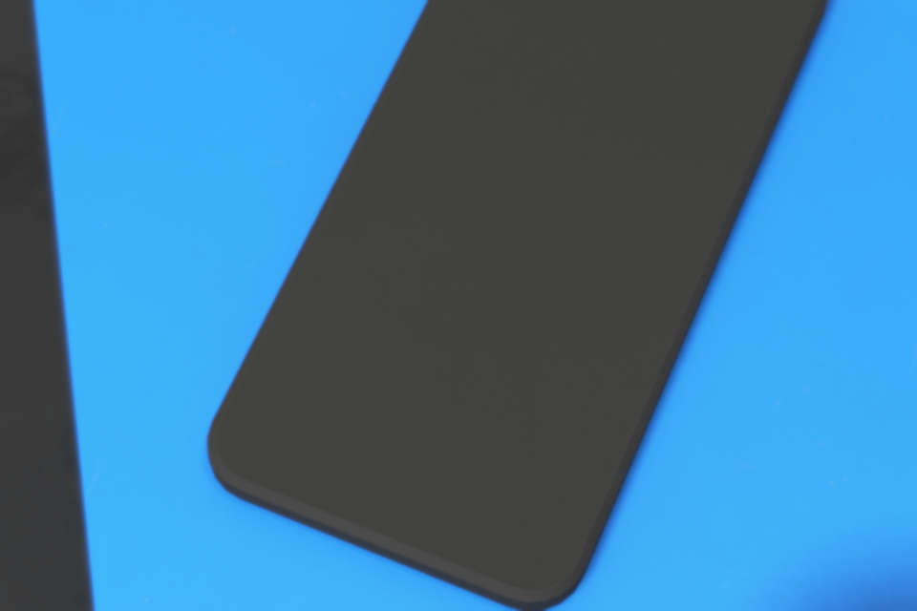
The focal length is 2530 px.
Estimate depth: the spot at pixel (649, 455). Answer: It's about 48 centimetres away.
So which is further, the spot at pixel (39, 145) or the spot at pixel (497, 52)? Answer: The spot at pixel (39, 145).
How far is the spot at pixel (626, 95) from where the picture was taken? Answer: Its depth is about 50 centimetres.
